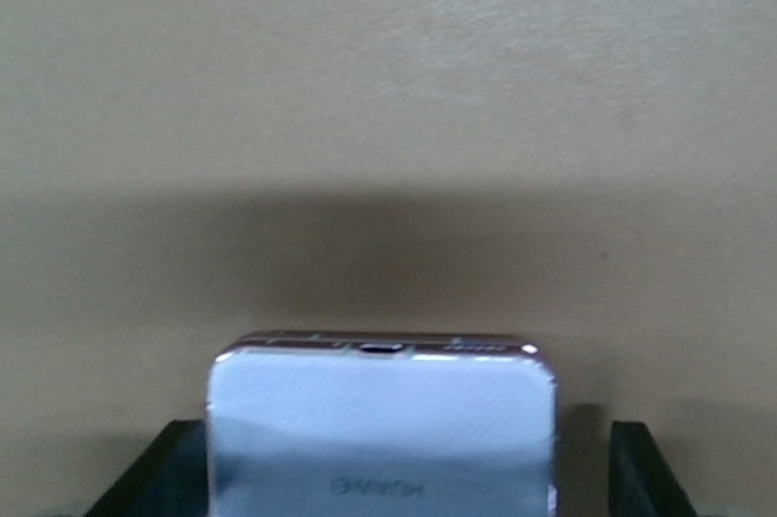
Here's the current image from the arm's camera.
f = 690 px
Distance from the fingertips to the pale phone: 2cm.
